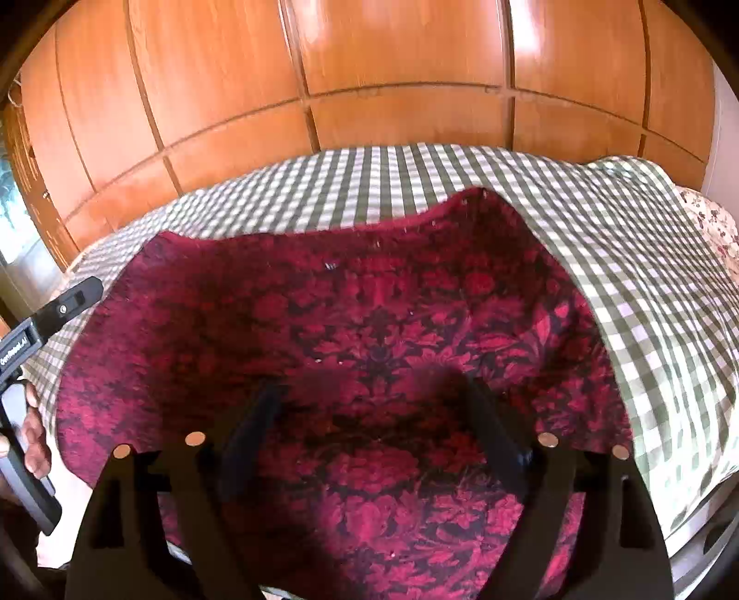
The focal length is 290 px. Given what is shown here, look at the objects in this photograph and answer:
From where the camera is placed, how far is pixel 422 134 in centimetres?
47.2

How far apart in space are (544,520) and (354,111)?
57.7 centimetres

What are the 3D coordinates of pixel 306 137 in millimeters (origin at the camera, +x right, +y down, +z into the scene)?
(-117, -347, 472)

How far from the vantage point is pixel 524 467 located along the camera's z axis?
2.61 inches

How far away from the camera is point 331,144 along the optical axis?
19.22 inches

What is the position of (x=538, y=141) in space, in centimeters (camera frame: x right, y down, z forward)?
(35.6, -36.8, 44.4)

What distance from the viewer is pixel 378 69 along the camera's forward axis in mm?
359

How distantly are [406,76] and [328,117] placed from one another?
0.163 m

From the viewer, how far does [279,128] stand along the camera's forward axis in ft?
1.480

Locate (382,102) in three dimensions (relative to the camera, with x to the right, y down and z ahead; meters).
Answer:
(0.027, -0.389, 0.417)

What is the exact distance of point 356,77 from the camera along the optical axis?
0.373m

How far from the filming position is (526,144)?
0.455m

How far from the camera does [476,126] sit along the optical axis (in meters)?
0.449

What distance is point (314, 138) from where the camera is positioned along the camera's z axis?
1.559 ft
